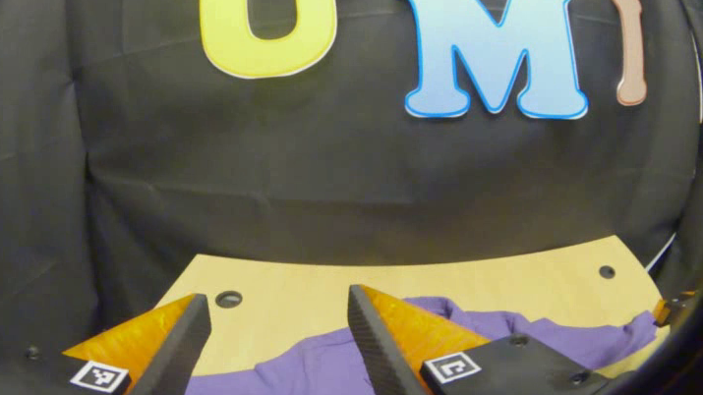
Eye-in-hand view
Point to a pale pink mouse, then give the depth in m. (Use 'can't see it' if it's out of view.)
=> can't see it
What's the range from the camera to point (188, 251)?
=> about 0.777 meters
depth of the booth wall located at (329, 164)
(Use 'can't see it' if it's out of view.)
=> about 0.651 meters
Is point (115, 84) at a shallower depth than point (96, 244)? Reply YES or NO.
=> YES
